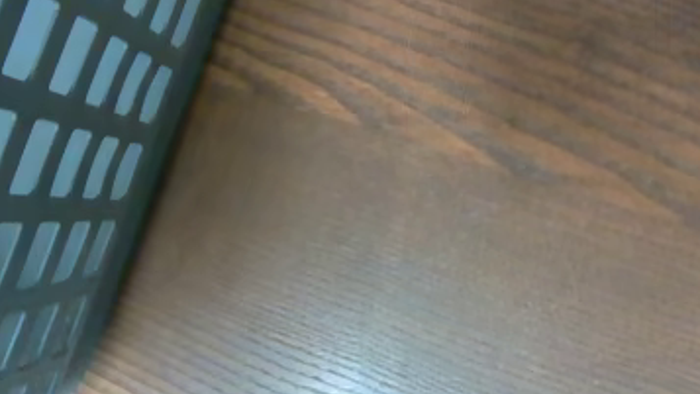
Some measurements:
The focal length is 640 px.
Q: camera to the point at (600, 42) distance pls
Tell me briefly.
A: Looking through the camera, the point at (600, 42) is about 303 mm away.
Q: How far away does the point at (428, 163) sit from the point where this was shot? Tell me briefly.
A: The camera is separated from the point at (428, 163) by 318 mm.
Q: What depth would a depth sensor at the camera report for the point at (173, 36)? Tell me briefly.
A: The distance between the lens and the point at (173, 36) is 290 mm.
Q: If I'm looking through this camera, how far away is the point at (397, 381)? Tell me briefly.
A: The point at (397, 381) appears at a camera distance of 313 mm.
